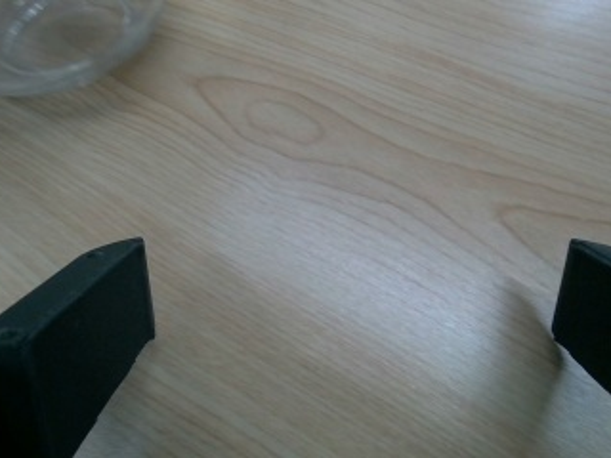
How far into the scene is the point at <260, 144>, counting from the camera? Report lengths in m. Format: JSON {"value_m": 0.12}
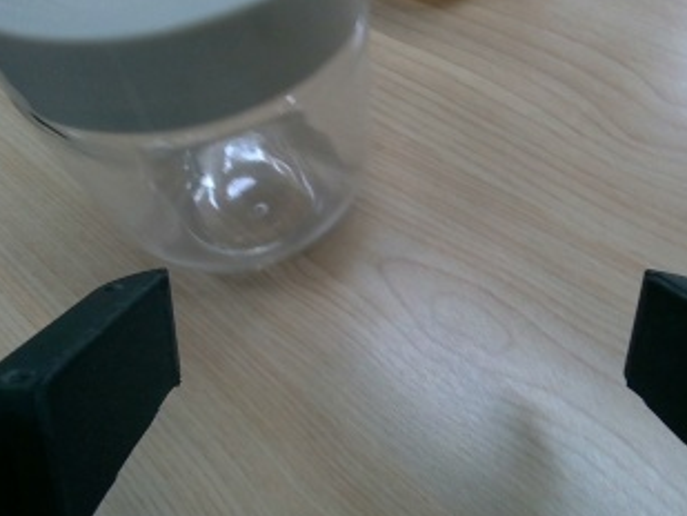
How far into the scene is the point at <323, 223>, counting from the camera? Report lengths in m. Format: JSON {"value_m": 0.16}
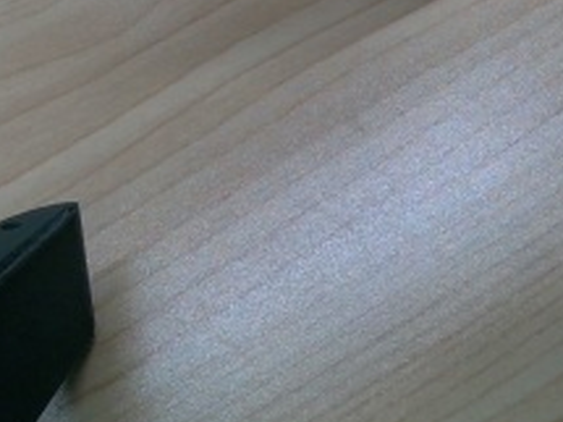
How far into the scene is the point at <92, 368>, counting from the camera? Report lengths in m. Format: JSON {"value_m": 0.10}
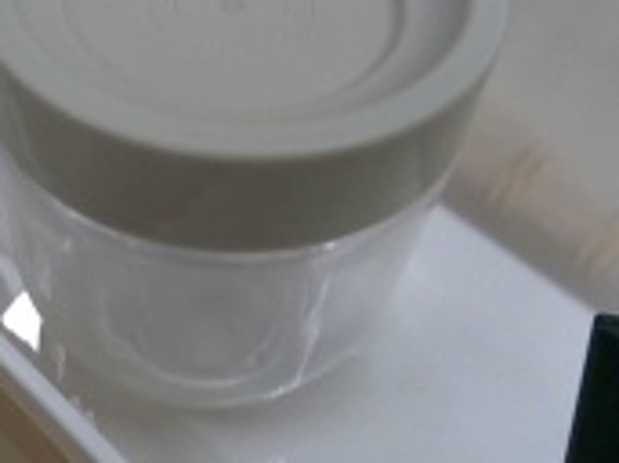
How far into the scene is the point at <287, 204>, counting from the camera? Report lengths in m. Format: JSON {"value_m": 0.11}
